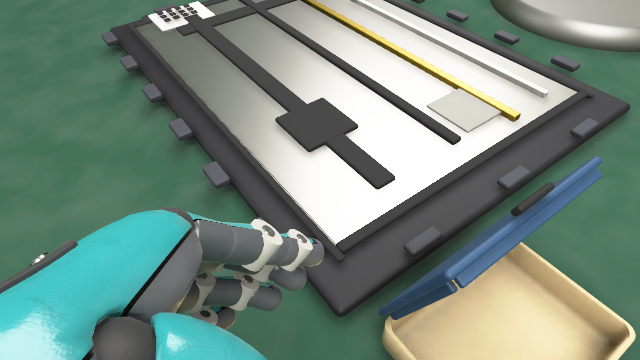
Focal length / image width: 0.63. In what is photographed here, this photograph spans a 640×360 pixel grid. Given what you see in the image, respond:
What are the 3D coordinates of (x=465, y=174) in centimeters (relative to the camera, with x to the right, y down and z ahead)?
(10.4, -0.4, 29.2)

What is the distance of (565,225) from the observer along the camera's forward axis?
273mm

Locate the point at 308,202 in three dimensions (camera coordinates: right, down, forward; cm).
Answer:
(-0.8, 1.5, 27.7)

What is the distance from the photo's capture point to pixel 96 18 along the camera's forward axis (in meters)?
0.515

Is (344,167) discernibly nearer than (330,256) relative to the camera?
No

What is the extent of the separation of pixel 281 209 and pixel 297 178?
0.028m

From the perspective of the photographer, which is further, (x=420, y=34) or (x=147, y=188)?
(x=420, y=34)

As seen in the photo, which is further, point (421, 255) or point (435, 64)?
point (435, 64)

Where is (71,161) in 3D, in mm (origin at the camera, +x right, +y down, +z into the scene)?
(-201, -15, 329)

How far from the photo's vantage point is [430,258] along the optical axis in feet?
0.846

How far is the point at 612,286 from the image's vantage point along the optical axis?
0.241 metres

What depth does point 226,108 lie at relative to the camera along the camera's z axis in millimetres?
354

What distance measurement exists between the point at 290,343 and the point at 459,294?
0.101 metres

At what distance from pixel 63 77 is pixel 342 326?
384 mm

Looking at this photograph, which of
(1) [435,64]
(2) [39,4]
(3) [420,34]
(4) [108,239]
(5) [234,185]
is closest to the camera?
(4) [108,239]

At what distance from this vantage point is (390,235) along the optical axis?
26.0 cm

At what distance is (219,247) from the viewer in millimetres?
95

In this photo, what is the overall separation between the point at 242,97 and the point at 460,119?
0.618 ft

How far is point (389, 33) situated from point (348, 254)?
28.7cm

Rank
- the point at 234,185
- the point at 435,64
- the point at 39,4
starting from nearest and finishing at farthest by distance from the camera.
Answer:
the point at 234,185 → the point at 435,64 → the point at 39,4

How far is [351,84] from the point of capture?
0.376m

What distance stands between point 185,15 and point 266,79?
0.172m

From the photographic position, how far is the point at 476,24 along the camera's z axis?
47.8 centimetres
